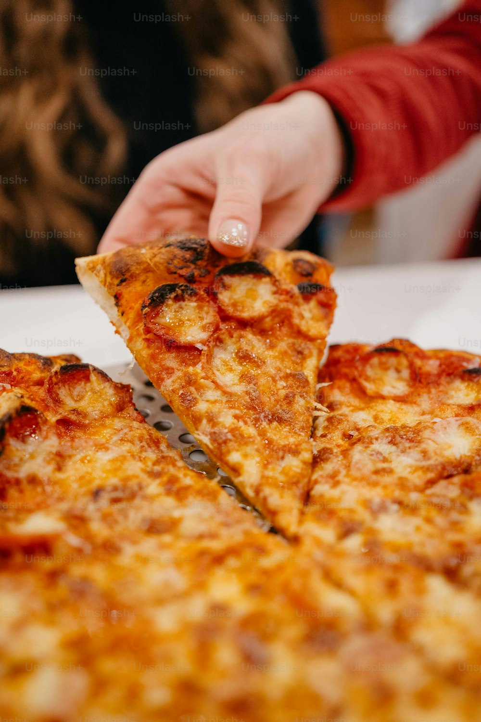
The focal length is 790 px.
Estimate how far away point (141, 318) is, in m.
0.392
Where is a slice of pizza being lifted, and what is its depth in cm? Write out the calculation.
Position in the image: (228, 352)
Opposite edges: (157, 242), (308, 484)
Apparent span = sqrt((308 - 157)^2 + (484 - 242)^2) = 285 px
Physical span: about 14.1 cm
Depth = focal length * physical span / apparent span = 790 * 14.1 / 285 = 39.1 cm
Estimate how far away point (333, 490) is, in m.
0.337
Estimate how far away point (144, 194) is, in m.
0.563
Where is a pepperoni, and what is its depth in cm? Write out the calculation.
Position in the image: (180, 314)
Opposite edges: (143, 302), (218, 326)
Apparent span = sqrt((218 - 143)^2 + (326 - 302)^2) = 79 px
Physical span: about 3.9 cm
Depth = focal length * physical span / apparent span = 790 * 3.9 / 79 = 39.0 cm
